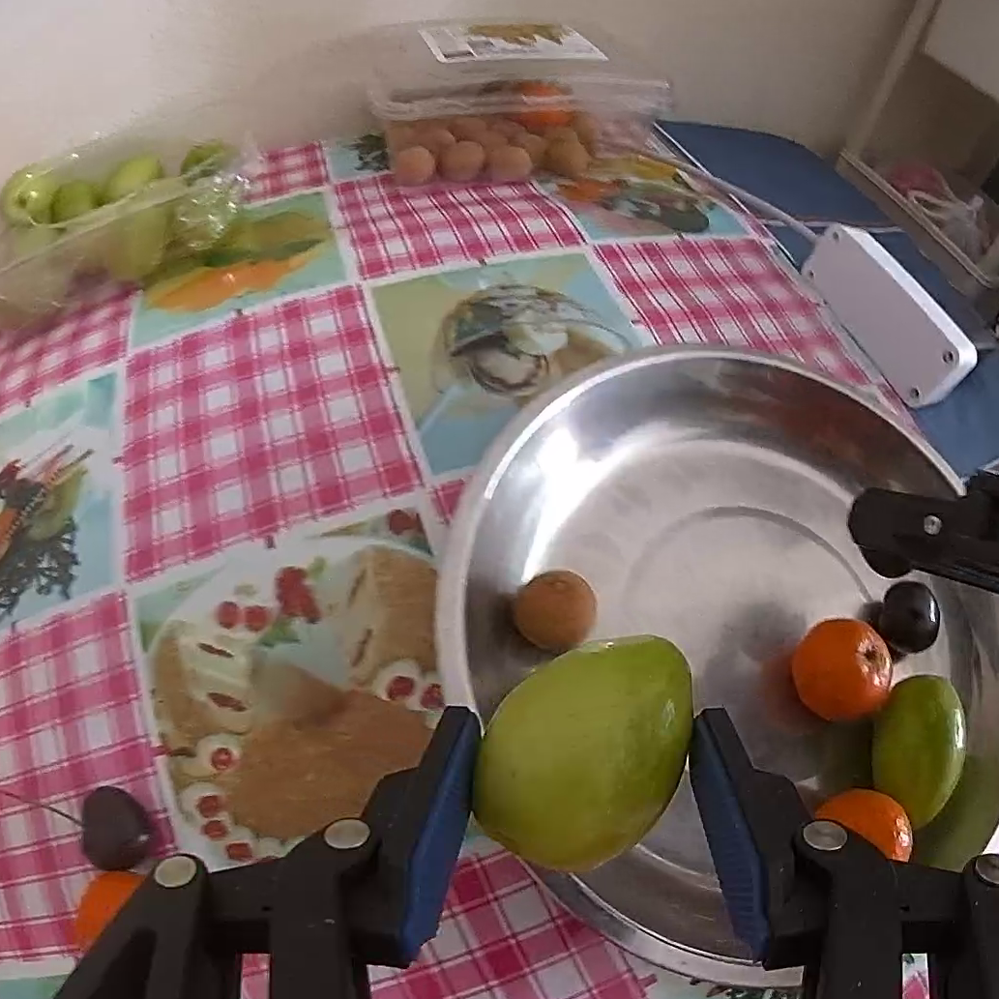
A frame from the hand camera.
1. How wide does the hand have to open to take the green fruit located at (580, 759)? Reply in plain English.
I'd say 38 mm.
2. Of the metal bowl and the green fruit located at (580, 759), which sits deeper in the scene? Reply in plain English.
It would be the metal bowl.
